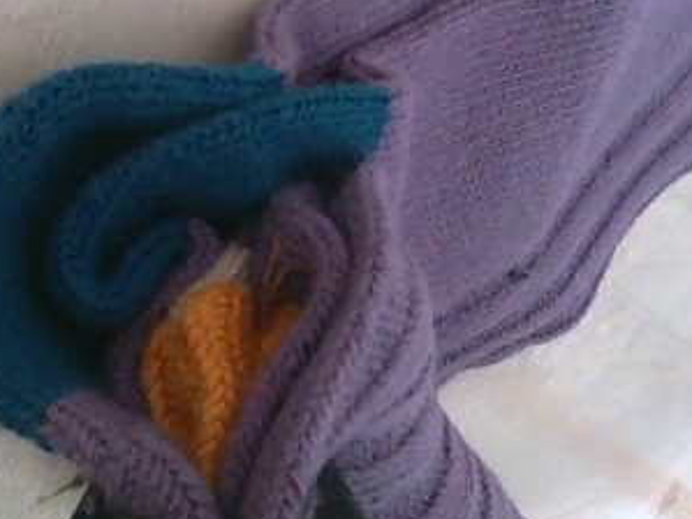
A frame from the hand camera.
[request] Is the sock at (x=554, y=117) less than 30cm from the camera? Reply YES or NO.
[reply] YES
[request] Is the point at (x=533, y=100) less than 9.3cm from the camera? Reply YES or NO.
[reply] NO
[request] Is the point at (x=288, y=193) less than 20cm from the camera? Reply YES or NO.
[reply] YES
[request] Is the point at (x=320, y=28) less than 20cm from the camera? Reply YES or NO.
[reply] YES
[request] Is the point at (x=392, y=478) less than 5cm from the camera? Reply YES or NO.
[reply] NO
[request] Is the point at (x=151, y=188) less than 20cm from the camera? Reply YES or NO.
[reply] YES
